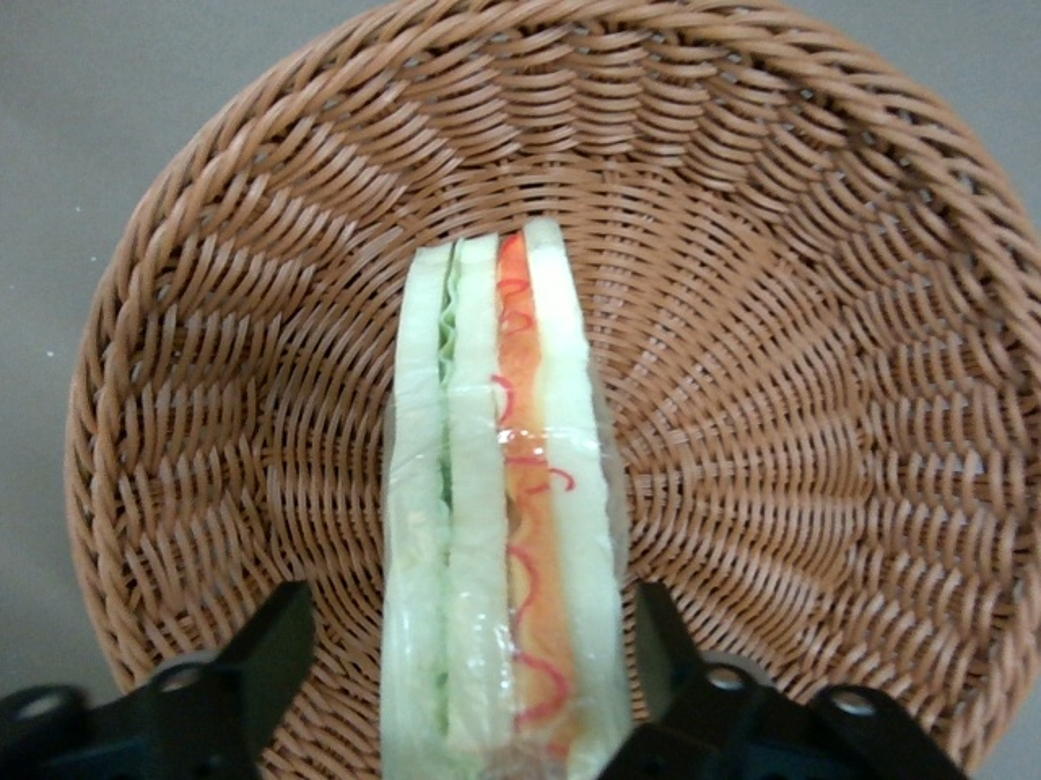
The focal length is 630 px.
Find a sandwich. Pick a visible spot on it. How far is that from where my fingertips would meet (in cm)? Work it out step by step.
Where the fingertips would meet: at (478, 600), depth: about 16.3 cm
Sandwich: at (477, 618), depth: about 12.4 cm
Forward = object depth - fingertip depth = 12.4 - 16.3 = -3.9 cm
Right of the fingertips: about 0.3 cm
Down from the fingertips: about -0.9 cm
Distance = sqrt(forward^2 + right^2 + down^2) = sqrt((-3.9)^2 + 0.3^2 + (-0.9)^2) = 4.0 cm
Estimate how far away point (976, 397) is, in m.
0.187
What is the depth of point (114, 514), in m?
0.184
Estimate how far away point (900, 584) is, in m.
0.213
